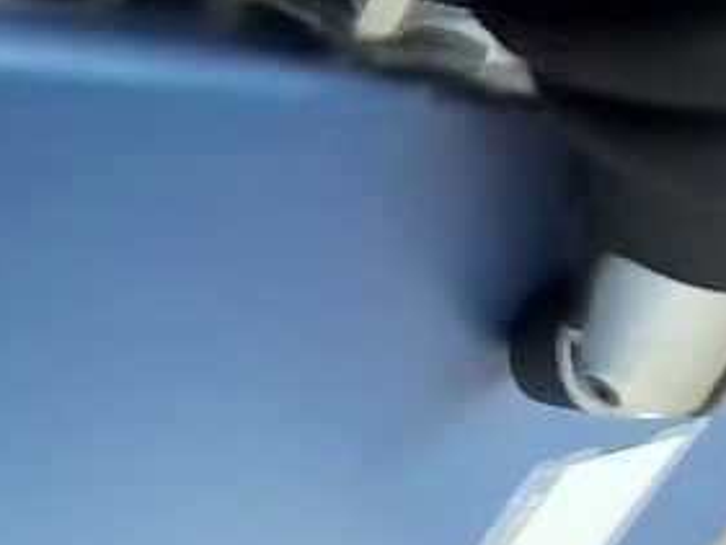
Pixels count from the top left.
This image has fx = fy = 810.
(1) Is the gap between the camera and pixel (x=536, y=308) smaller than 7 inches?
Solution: Yep.
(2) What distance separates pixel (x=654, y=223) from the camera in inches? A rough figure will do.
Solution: ~3 inches.
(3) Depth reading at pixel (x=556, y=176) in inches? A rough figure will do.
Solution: ~4 inches.
